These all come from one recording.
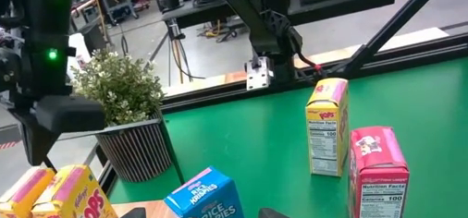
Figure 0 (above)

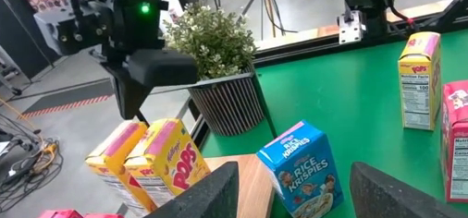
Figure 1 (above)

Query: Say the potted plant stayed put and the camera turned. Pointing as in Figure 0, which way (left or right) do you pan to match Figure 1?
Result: Left.
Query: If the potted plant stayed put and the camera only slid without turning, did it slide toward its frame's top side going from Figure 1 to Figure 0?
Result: Yes.
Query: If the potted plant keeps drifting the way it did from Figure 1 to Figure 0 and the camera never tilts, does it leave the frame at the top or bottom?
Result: Bottom.
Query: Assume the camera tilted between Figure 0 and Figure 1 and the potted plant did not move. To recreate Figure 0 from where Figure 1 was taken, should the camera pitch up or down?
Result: Up.
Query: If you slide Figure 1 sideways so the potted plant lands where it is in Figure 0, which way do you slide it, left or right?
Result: Left.
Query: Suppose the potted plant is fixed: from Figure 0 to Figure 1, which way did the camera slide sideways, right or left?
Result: Left.
